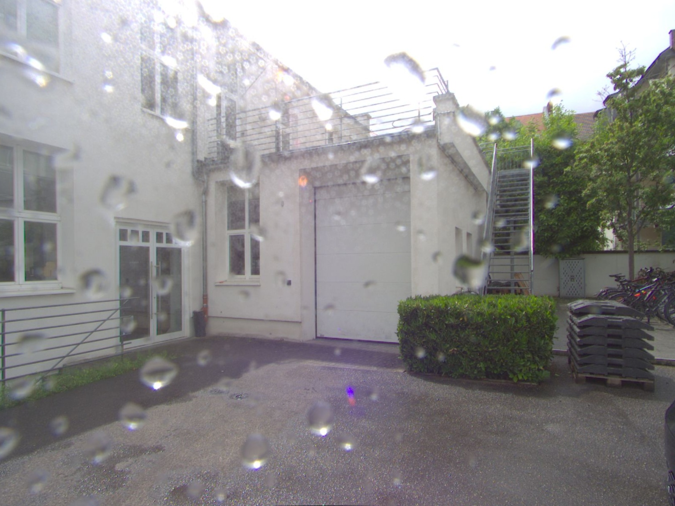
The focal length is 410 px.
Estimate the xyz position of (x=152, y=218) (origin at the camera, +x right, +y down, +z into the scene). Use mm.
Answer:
(-4006, -717, 8839)

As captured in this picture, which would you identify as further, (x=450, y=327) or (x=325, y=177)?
(x=325, y=177)

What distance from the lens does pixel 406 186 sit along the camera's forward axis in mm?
8741

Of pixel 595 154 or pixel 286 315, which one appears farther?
pixel 595 154

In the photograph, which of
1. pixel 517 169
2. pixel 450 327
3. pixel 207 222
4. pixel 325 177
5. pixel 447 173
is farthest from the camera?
pixel 517 169

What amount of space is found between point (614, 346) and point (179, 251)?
31.6 feet

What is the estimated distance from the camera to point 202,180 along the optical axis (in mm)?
9929

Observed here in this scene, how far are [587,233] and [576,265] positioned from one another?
126 cm

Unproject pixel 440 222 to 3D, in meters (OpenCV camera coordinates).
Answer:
(1.94, -0.55, 7.92)

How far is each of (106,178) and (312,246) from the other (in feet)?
14.5

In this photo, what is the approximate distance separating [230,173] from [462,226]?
572cm

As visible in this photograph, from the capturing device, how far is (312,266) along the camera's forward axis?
949 centimetres

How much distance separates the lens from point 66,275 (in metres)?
7.36

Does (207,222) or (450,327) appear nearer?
(450,327)

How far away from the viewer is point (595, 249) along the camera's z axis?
1613 centimetres

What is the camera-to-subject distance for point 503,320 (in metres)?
5.34

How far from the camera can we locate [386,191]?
8.91 meters

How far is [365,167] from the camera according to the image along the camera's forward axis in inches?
350

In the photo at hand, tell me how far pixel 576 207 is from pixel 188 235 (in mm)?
14389

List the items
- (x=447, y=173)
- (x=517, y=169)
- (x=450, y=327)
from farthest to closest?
(x=517, y=169)
(x=447, y=173)
(x=450, y=327)

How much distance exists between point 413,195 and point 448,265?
161cm

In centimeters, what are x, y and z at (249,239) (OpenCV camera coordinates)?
(-215, -31, 1005)

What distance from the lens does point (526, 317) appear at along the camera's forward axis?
5.35m
